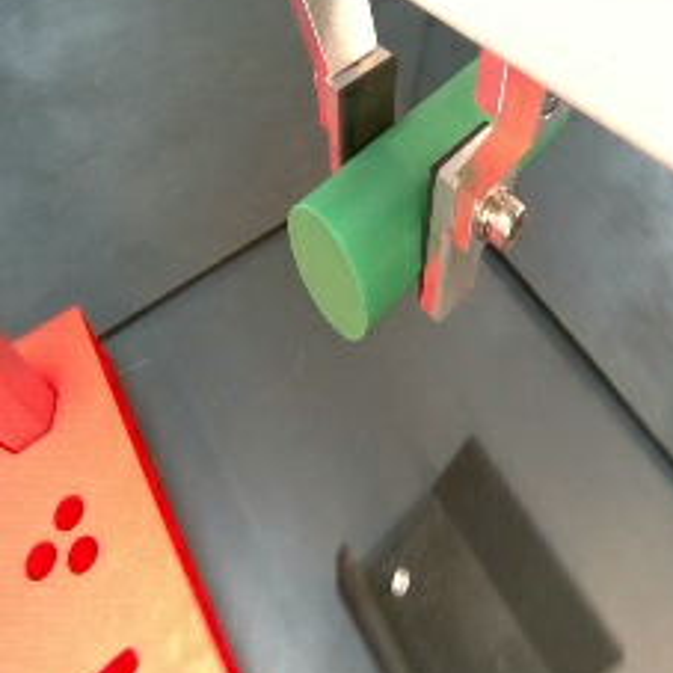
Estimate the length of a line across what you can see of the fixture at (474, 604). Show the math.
Actual size ≈ 11.2 cm
Edges: (383, 668), (553, 550)
Size in pixels = √((553 - 383)² + (668 - 550)²) = 207 px
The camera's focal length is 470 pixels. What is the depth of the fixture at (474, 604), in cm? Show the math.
Depth = focal length × actual size / size in pixels = 470 × 11.2 / 207 = 25.4 cm
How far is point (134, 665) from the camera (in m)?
0.230
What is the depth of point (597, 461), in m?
0.329
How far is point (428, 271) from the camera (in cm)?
13.5
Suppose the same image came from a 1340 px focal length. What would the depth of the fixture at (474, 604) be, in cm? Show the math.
Depth = focal length × actual size / size in pixels = 1340 × 11.2 / 207 = 72.5 cm
